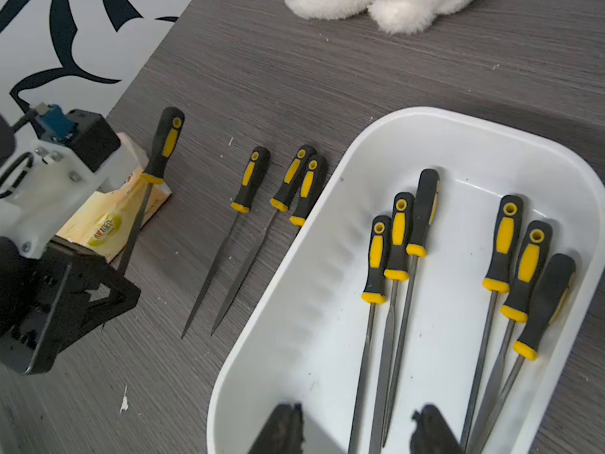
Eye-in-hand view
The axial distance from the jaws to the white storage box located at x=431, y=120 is 20cm.
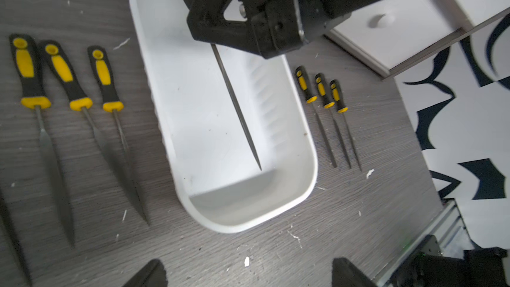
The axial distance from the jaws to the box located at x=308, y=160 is 15cm.
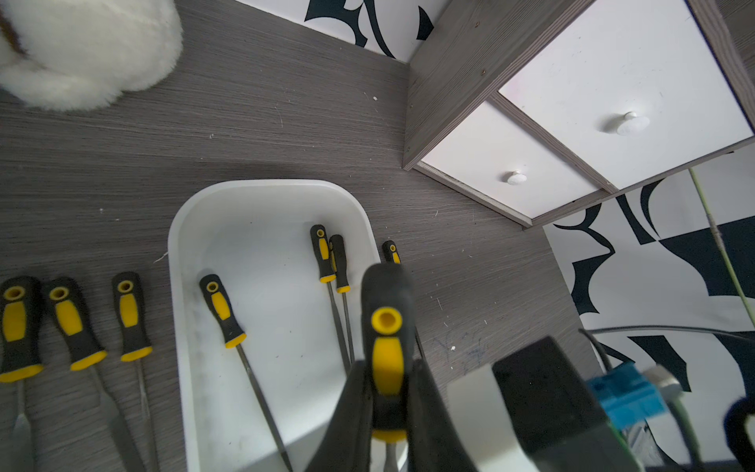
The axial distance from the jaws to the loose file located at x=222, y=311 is 11cm.
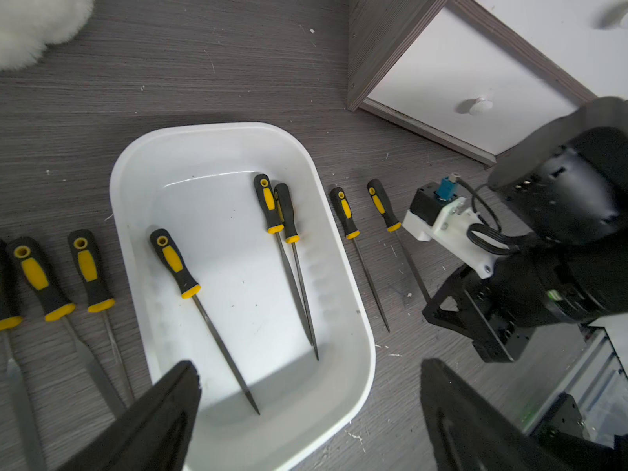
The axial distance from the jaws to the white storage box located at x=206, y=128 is 17cm.
